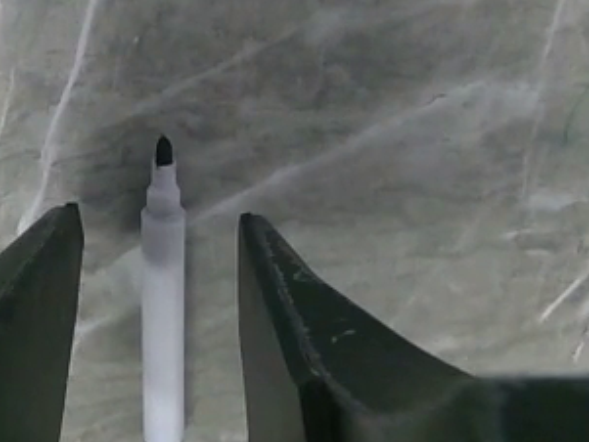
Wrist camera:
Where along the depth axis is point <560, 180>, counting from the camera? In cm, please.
17.7 centimetres

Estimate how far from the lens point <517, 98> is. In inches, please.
6.4 inches

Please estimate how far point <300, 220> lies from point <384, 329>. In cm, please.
7.8 centimetres

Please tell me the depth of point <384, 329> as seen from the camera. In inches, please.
3.7 inches

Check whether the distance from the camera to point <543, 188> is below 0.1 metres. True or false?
false

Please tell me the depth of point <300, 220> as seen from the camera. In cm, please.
17.0 centimetres

